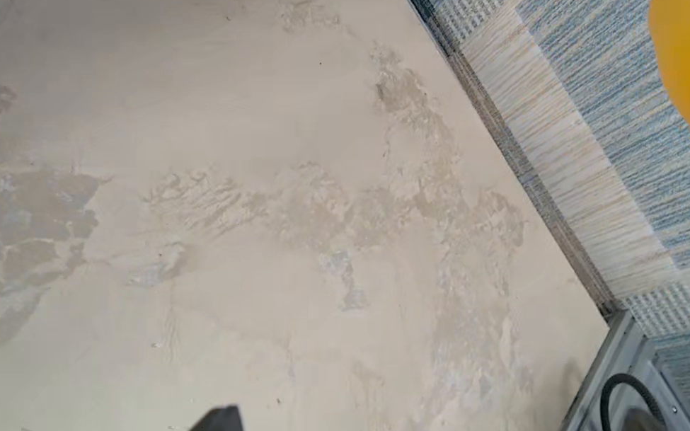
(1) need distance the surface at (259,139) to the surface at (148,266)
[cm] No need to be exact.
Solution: Approx. 14 cm.
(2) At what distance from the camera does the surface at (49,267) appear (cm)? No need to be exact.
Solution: Approx. 37 cm.
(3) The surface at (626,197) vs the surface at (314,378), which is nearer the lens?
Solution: The surface at (314,378).
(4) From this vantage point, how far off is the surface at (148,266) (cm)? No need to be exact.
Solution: Approx. 40 cm.
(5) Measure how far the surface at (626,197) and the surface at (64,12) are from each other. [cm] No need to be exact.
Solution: Approx. 65 cm.
